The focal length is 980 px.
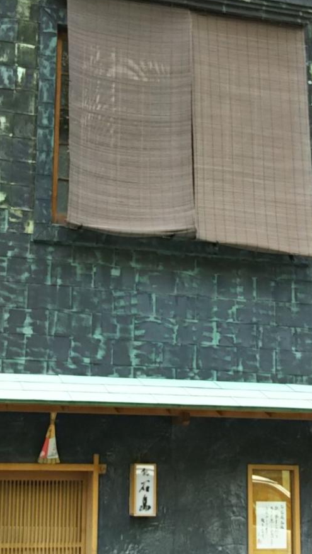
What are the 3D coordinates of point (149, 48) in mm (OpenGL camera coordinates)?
(-76, 2496, -10675)

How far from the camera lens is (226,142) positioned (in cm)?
1074

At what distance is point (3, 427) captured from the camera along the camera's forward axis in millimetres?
9673

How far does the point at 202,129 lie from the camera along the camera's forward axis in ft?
34.9

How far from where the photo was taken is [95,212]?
10073 millimetres

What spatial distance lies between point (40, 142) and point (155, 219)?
144 centimetres

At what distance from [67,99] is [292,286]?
3.18m

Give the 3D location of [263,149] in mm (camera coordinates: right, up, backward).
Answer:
(1188, 1412, -10865)

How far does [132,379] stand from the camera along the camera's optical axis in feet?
32.8

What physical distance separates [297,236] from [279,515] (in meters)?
3.01

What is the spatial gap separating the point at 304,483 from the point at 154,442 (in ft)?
5.71

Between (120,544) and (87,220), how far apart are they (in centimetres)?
330

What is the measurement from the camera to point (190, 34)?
1078cm

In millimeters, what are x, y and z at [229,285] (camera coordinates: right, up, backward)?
(792, -95, -10607)

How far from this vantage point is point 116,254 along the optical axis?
10294 mm

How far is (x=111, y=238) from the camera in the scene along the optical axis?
10247 millimetres

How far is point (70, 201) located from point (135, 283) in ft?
3.63

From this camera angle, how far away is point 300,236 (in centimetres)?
1074
